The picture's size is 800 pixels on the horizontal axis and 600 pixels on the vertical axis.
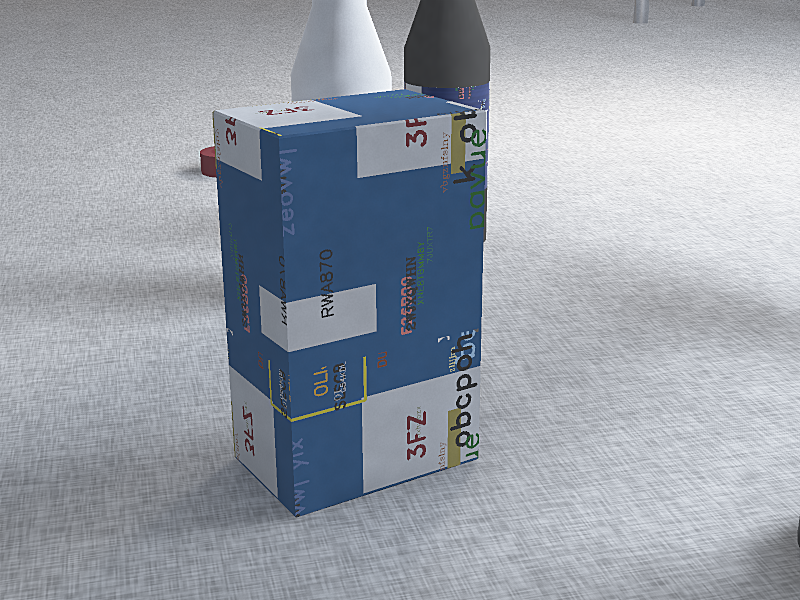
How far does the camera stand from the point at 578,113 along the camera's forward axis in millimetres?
1256

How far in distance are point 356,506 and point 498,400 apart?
4.77 inches

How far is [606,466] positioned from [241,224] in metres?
0.193

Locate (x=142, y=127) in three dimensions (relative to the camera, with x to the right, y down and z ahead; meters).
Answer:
(-0.280, -0.188, 1.194)

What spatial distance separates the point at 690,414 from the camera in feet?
1.754

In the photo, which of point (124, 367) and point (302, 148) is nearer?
point (302, 148)

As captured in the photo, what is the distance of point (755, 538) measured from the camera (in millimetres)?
432

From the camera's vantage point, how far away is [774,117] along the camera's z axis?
1.229 m

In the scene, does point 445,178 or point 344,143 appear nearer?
point 344,143

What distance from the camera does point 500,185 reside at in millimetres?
951

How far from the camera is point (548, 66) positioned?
1592 millimetres

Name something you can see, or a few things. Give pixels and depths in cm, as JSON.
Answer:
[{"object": "box", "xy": [352, 290], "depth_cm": 42.9}]

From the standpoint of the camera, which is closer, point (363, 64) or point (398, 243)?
point (398, 243)

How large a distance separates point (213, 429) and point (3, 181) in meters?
0.548

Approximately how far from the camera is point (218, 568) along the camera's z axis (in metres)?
0.415

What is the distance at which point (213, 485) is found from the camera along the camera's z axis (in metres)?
0.473

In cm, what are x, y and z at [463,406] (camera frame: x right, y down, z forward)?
(2.8, 4.6, 47.9)

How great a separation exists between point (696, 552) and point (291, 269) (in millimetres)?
190
